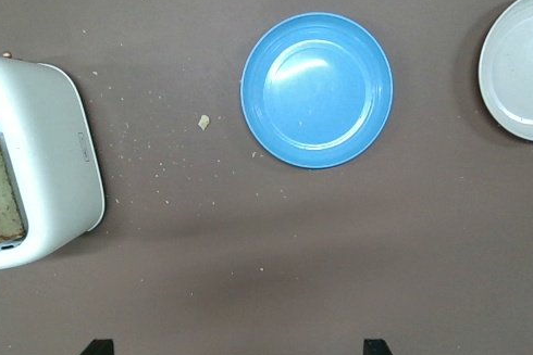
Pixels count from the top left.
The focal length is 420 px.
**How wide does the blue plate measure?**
7.8 in

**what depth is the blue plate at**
22.2 in

